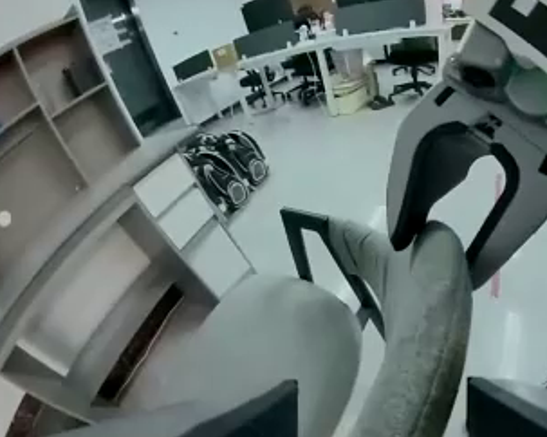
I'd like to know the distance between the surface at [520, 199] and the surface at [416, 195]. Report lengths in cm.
7 centimeters

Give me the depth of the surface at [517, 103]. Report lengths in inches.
4 inches

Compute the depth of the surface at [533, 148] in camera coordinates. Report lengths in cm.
9 centimeters

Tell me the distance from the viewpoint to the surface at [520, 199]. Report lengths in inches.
4 inches

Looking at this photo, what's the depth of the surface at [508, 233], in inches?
4 inches

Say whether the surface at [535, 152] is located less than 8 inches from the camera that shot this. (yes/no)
Yes

